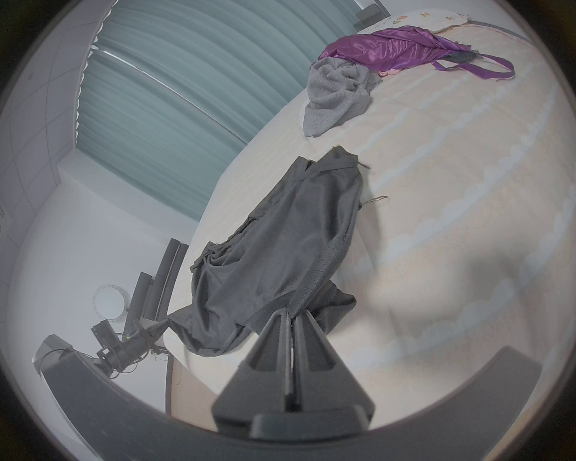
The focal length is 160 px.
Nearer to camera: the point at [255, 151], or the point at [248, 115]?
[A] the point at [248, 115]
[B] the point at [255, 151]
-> B
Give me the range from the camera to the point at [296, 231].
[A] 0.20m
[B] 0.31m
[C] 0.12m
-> A
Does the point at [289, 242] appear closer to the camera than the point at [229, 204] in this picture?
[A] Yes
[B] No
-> A
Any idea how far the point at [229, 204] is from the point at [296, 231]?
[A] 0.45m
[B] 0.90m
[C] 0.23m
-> A
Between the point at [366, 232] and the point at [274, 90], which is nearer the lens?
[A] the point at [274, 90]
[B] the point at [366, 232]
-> B
